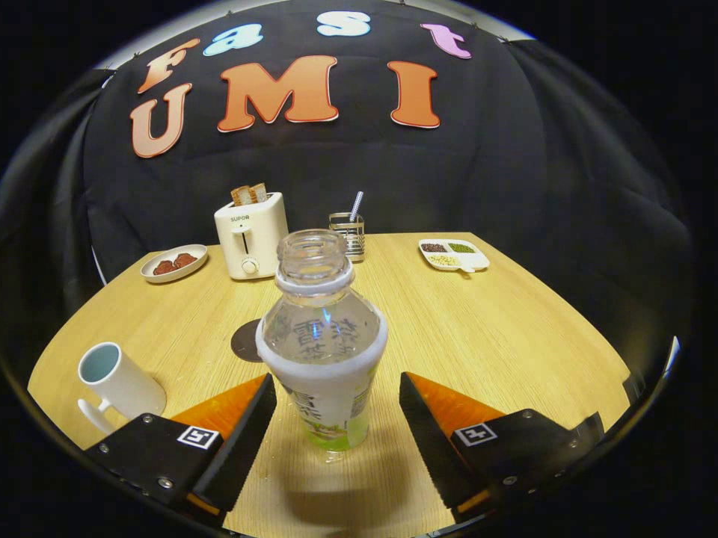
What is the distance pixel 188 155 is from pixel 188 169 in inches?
2.33

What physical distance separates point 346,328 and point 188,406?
0.239m

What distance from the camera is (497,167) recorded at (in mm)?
631

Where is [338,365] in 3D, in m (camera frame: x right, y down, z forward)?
(-0.008, 0.045, 0.093)

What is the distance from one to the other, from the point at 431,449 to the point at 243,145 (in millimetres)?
782

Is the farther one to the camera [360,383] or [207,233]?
[207,233]

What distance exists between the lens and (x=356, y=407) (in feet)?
0.391

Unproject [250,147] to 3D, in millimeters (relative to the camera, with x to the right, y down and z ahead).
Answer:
(-297, -401, 565)

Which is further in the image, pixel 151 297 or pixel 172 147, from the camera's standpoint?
pixel 172 147

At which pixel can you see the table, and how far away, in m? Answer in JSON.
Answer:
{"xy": [489, 336], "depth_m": 0.294}

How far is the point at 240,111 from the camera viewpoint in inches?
19.60

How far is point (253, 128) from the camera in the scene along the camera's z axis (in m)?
0.534

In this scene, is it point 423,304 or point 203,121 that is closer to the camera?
point 423,304

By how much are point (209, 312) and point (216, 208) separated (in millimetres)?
484

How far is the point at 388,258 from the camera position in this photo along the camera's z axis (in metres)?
0.533

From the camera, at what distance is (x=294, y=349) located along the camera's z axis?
9.5 centimetres

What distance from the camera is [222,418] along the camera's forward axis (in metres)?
0.079

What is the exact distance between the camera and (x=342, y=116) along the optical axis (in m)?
0.543
